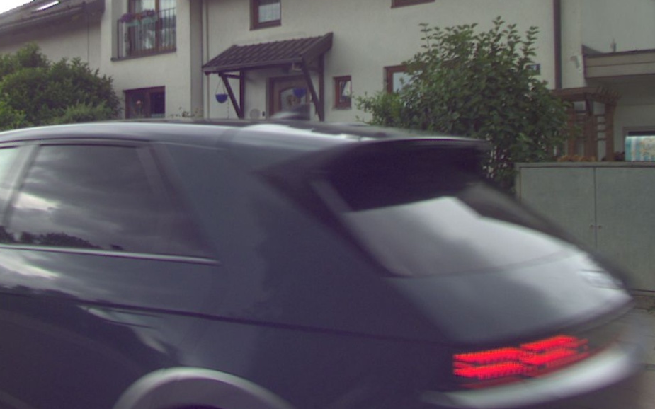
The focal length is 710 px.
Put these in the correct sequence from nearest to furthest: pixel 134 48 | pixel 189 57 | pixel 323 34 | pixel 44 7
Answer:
pixel 323 34, pixel 189 57, pixel 134 48, pixel 44 7

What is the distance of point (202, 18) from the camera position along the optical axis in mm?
14897

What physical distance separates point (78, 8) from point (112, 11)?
84 cm

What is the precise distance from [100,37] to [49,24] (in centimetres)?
206

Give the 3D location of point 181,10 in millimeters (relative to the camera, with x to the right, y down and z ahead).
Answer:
(-3140, -4073, 14757)

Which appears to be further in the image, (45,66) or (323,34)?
(45,66)

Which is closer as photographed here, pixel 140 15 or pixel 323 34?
pixel 323 34

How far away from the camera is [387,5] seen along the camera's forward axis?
12.7 metres

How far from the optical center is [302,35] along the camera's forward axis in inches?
537

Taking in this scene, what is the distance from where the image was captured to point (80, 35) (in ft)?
56.7

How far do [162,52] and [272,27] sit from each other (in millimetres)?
3278

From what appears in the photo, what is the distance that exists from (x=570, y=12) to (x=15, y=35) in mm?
13775

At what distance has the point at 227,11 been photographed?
14570 millimetres

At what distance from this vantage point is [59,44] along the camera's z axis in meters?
17.8

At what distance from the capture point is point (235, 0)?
14.4m

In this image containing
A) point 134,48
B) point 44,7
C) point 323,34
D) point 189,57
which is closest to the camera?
point 323,34

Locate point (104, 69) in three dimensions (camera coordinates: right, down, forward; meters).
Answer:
(-5.36, -3.13, 16.24)

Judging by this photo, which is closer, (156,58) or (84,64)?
(156,58)

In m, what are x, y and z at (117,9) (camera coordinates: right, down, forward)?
(-5.07, -4.58, 16.24)

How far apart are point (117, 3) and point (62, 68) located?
263cm

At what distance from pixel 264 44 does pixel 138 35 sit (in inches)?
164

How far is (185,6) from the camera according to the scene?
1471cm

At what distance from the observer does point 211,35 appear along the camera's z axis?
48.8 feet
